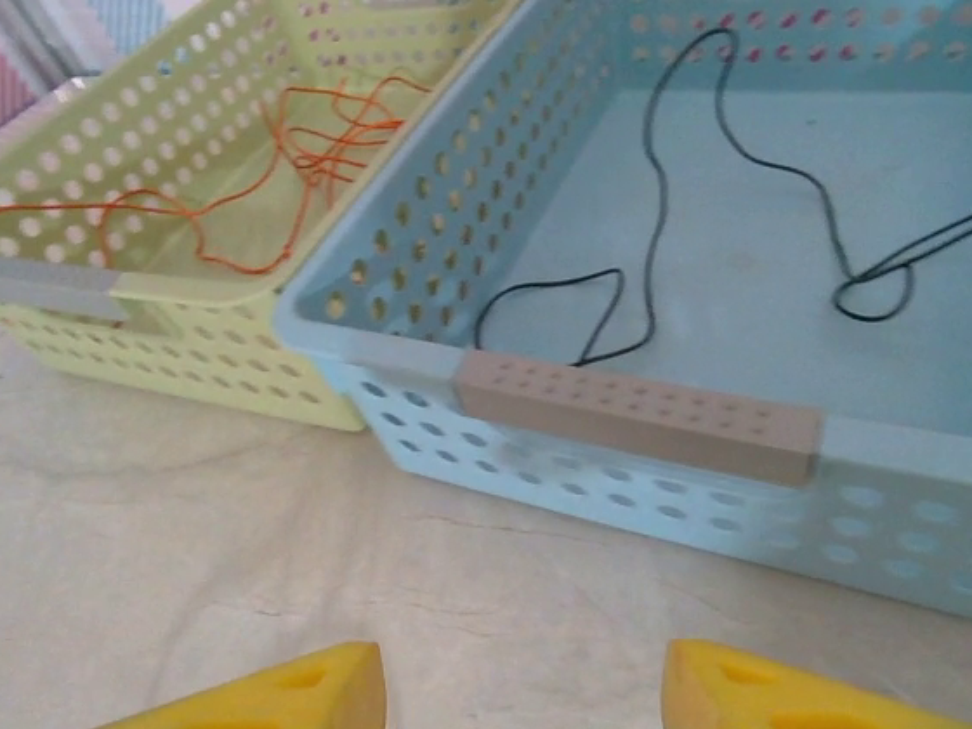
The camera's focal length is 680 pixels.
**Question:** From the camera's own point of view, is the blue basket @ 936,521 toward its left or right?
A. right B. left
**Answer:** A. right

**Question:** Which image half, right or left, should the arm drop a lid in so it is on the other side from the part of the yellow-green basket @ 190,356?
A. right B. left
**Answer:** A. right

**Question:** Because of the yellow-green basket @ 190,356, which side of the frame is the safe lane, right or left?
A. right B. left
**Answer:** A. right

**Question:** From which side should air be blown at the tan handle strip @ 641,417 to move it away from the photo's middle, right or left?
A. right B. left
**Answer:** B. left

